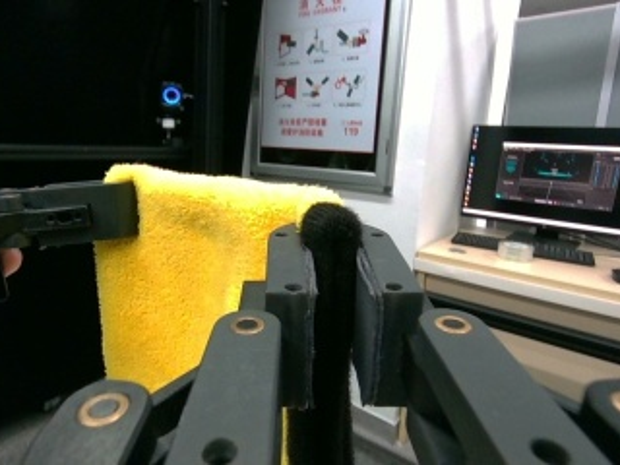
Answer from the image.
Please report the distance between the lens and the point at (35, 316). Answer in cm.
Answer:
144
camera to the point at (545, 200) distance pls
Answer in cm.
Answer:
153
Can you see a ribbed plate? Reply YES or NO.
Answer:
NO.
